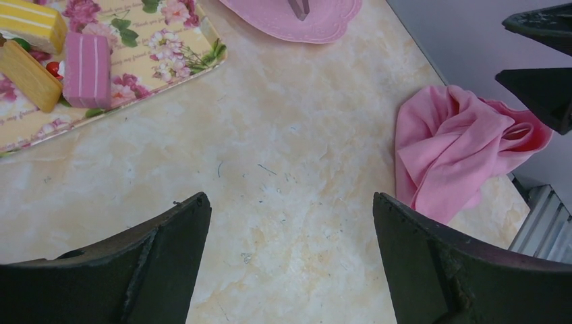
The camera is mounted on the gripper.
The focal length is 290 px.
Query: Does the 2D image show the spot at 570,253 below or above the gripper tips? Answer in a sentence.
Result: The spot at 570,253 appears below the gripper tips in the 2D image.
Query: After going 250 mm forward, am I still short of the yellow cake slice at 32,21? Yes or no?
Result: No
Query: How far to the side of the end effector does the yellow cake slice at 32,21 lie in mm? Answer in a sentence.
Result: Compared with the fingertips, the yellow cake slice at 32,21 sits off to the side by 230 mm left.
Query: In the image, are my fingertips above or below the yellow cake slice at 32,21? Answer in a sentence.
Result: The fingertips appear below the yellow cake slice at 32,21 in the image.
